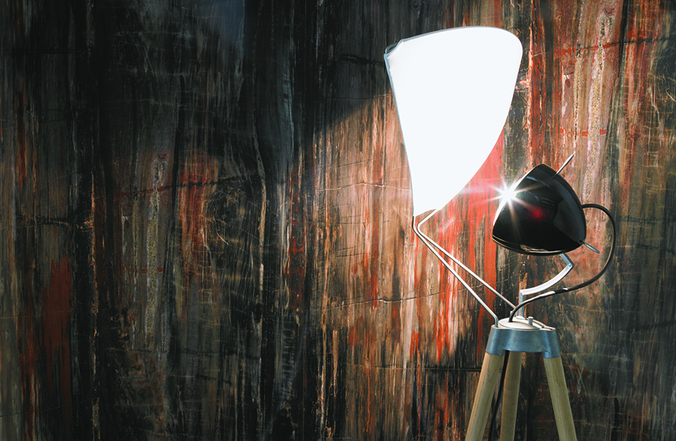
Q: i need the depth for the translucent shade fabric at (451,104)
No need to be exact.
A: 82 centimetres
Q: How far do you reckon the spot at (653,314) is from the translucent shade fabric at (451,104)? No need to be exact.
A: 78 centimetres
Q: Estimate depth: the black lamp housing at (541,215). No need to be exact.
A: 76 centimetres
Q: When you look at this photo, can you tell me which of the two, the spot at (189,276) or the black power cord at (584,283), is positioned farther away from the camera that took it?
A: the spot at (189,276)
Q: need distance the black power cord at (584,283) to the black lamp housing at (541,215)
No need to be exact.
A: 17 centimetres
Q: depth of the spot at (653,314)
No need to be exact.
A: 107 centimetres
